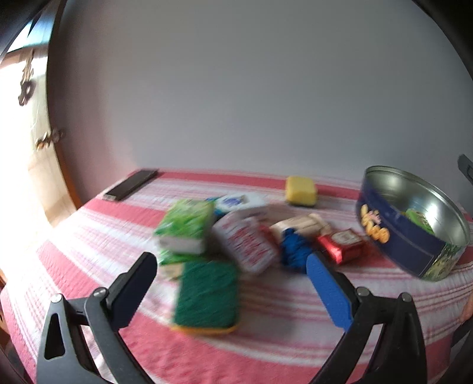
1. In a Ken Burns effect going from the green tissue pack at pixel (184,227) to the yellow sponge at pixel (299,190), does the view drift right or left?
right
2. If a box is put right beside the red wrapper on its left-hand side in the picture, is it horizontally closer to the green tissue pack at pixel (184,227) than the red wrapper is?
yes
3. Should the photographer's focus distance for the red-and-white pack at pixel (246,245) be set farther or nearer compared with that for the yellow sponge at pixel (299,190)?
nearer
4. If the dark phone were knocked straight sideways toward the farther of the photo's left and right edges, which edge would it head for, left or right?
right
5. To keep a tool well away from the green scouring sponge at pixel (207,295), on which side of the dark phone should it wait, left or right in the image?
left
